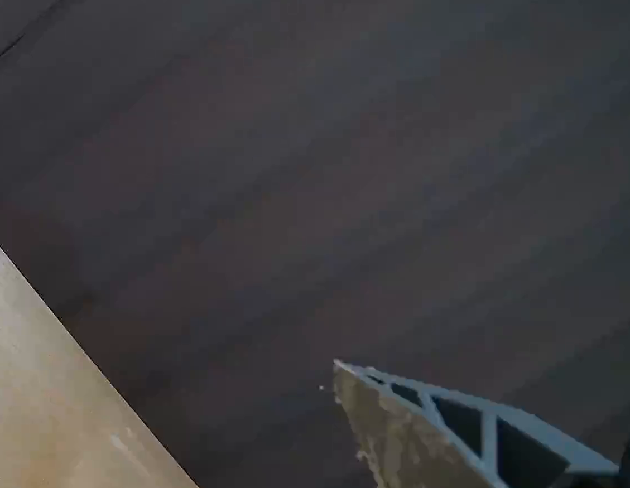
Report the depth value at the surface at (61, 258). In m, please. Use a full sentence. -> The depth of the surface at (61, 258) is 0.899 m.
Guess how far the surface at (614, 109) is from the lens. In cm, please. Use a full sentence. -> The surface at (614, 109) is at a depth of 95.9 cm.
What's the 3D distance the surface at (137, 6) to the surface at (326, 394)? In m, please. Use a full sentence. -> The distance of the surface at (137, 6) from the surface at (326, 394) is about 0.761 m.
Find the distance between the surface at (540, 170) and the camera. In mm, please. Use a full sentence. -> The camera is separated from the surface at (540, 170) by 972 mm.
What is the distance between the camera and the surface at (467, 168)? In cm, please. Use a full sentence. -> From the viewpoint of this photo, the surface at (467, 168) is 95.2 cm away.
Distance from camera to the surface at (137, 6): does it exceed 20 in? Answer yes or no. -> Yes.
